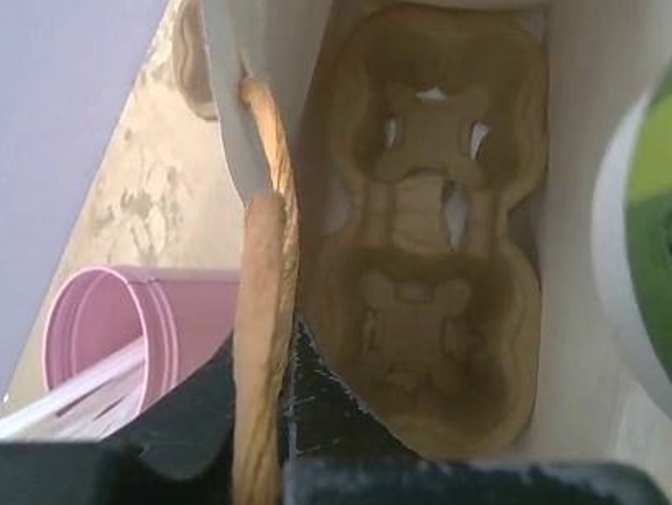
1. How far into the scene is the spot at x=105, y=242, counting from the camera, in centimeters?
62.1cm
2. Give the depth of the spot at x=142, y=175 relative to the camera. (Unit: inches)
23.4in
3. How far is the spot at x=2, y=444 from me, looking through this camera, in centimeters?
3.4cm
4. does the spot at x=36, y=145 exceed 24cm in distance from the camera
yes
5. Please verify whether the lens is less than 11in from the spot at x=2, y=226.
no
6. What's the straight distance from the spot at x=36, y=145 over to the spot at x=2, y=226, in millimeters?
88mm
